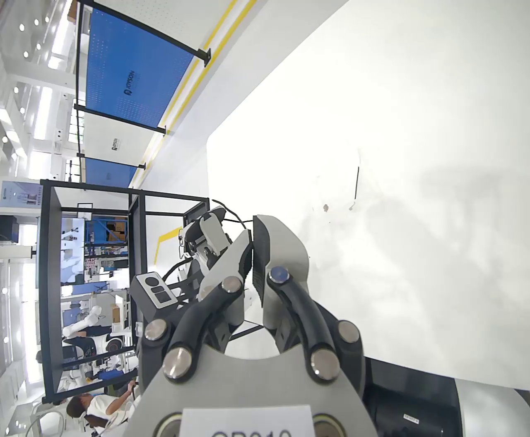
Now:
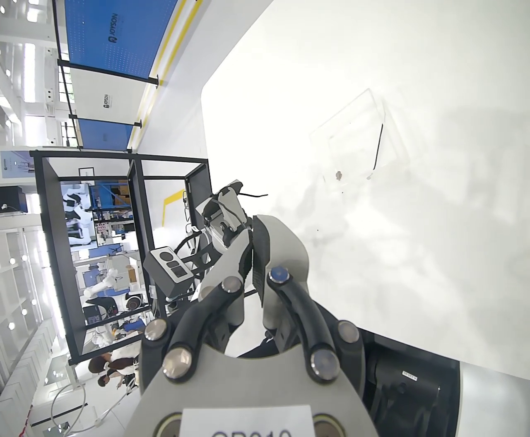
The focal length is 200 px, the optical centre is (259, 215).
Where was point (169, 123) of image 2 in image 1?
[172, 166]
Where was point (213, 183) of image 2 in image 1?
hidden
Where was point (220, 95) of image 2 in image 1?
[224, 142]
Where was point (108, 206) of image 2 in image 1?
[101, 241]
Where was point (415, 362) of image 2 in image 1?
[416, 404]
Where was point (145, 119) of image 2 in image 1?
[149, 162]
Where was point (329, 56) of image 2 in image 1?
[315, 115]
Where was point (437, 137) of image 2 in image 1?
[401, 174]
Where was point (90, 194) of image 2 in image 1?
[84, 229]
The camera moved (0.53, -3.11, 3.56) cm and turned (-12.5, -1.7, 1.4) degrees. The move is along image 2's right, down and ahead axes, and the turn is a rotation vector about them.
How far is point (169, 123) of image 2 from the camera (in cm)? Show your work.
In image 1: (172, 166)
Lens distortion: small
Without the rotation = (172, 166) rotated by (12.5, 1.7, -1.4) degrees = (170, 120)
Disparity in y = 120 - 123 = -3 px, too small to triangulate
Depth by eye ~ 249.8 cm
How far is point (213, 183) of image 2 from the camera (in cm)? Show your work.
In image 1: hidden, so can't triangulate
Depth by eye ~ 63.4 cm
